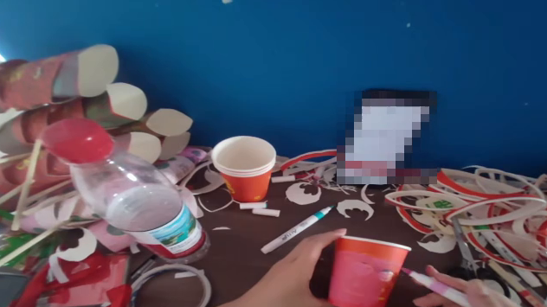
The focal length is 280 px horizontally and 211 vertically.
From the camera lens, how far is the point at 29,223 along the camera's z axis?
0.304m

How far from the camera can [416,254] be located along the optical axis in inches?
12.01

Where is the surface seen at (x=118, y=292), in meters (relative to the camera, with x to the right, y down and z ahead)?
(-0.147, 0.170, 0.223)

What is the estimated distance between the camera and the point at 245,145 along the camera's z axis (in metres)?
0.347

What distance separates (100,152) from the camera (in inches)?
6.55

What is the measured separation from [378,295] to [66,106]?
43.0 centimetres

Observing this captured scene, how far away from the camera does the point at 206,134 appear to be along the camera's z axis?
0.424m

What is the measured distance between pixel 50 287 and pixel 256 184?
27.8 cm

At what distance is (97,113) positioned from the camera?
30.0 cm

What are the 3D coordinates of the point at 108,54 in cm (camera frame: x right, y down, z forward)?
(-16.4, -12.4, 31.9)

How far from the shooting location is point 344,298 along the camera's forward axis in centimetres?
21.8

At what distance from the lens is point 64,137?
0.156 m

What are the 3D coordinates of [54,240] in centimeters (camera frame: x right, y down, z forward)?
(-27.5, 14.1, 31.8)

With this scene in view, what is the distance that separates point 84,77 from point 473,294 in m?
0.408

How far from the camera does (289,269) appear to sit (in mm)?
235
